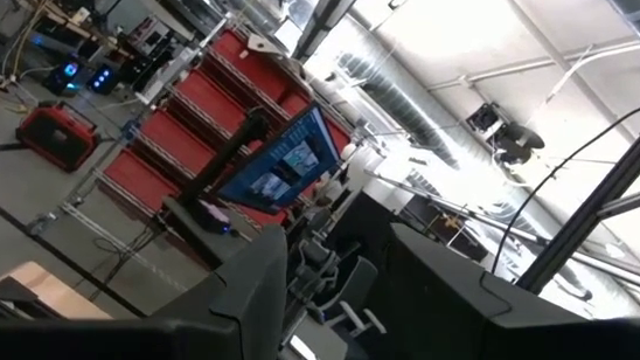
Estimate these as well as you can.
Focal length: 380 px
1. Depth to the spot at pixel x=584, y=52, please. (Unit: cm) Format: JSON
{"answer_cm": 256.5}
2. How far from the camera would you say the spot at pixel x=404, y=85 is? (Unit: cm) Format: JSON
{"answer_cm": 403.7}
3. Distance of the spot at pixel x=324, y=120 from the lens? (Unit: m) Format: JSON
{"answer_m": 1.230}
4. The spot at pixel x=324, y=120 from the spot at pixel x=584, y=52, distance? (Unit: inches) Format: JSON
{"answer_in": 90.7}
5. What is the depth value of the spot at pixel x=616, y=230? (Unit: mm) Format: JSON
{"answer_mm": 3528}
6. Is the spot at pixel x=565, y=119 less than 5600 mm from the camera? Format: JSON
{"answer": true}
